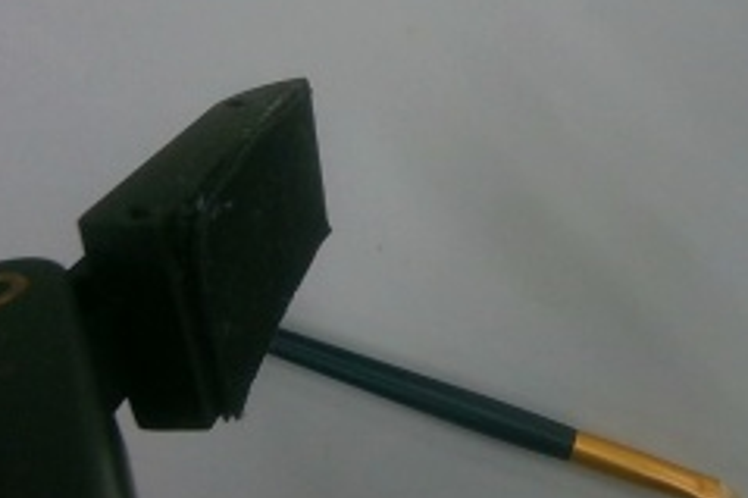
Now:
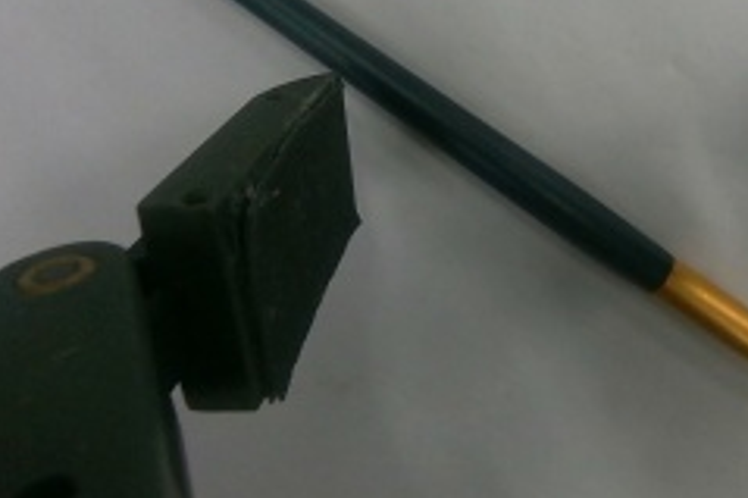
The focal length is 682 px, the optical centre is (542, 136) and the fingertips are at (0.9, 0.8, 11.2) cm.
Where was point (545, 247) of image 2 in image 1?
[459, 442]
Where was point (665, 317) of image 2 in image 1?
[573, 474]
